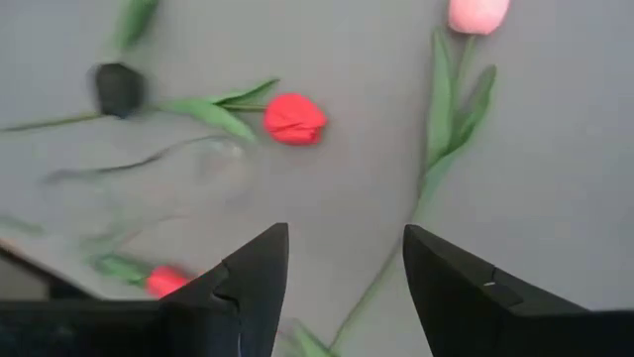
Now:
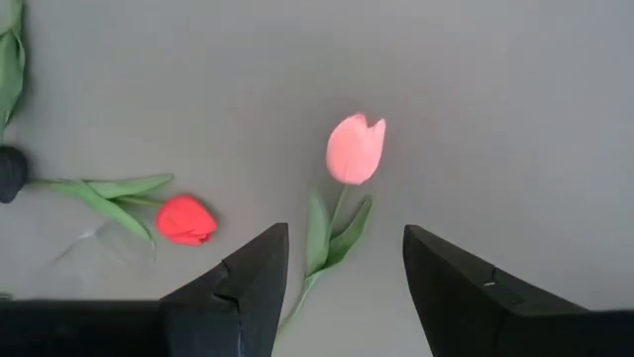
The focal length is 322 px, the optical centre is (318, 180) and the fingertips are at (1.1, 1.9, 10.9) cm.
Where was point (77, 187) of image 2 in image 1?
[187, 100]
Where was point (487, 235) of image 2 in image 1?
out of view
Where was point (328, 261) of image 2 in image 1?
[451, 147]
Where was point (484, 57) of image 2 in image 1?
out of view
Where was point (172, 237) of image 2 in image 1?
[279, 132]
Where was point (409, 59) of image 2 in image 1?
out of view
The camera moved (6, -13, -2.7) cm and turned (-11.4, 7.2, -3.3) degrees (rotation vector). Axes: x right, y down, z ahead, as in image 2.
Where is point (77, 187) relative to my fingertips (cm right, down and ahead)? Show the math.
Match in image 1: (187, 100)
Lens distortion: small
Corrected for the turn = (187, 100) rotated by (11.4, -7.2, 3.3) degrees = (132, 9)
Disparity in y = 9 − 187 = -178 px
Pixels from centre = 9 − 180 = -171 px
Depth = (focal length × move down − pixels from centre × move ahead) / disparity = (322 × (-13) − (-171) × (-2.7)) / (-178) = (-4186 − 461.7) / (-178) = -4647.7 / (-178) = 26.1 cm
Right of the camera ≈ -19.8 cm
Down from the camera ≈ 0.6 cm
Offset = (right, down, depth) − fingertips = (-19.8, 0.6, 26.1) − (1.1, 1.9, 10.9) = (-20.9, -1.3, 15.2) cm
Between the fingers? no
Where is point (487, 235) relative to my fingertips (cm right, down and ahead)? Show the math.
Match in image 1: out of view, so can't triangulate
Depth by eye ≈ 24.3 cm
Right of the camera ≈ 12.9 cm
Down from the camera ≈ 4.2 cm
Offset = (right, down, depth) − fingertips = (12.9, 4.2, 24.3) − (1.1, 1.9, 10.9) = (11.8, 2.3, 13.4) cm
Between the fingers? no
